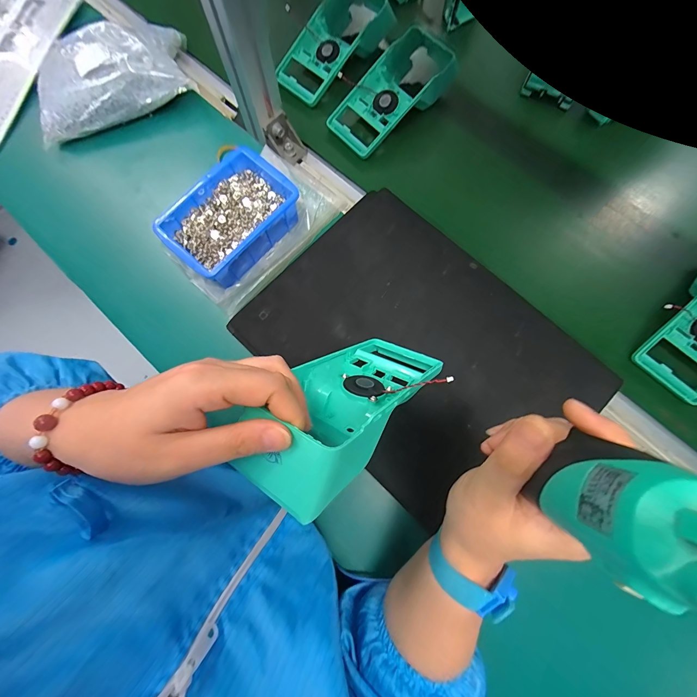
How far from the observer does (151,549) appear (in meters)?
0.205

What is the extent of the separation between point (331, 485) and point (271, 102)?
0.444 m

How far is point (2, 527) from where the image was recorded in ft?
0.562

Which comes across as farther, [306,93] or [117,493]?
[306,93]

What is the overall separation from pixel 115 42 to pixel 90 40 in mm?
35

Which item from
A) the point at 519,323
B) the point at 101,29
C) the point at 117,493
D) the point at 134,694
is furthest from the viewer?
the point at 101,29

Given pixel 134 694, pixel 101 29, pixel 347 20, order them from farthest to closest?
pixel 347 20 > pixel 101 29 > pixel 134 694

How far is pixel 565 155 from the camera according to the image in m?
0.479

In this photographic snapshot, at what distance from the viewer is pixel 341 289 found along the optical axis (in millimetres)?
345

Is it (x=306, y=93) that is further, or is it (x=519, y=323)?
(x=306, y=93)

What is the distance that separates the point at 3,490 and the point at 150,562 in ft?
0.300

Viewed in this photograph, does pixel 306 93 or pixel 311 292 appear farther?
pixel 306 93

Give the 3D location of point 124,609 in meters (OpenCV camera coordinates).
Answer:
(-0.133, 0.155, 0.185)

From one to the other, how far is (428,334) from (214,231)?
27.2 cm

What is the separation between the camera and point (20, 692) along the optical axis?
0.470 ft

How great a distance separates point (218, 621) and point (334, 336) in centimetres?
24.6

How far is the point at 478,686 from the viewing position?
24.3cm

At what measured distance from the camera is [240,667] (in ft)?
0.650

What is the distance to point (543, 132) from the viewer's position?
480mm

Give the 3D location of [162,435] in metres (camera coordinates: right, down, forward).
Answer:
(-0.100, 0.047, 0.166)

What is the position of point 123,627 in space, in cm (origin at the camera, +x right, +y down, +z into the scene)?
(-13.1, 16.2, 18.1)

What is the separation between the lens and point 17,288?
4.376 feet

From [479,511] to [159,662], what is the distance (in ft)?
0.675
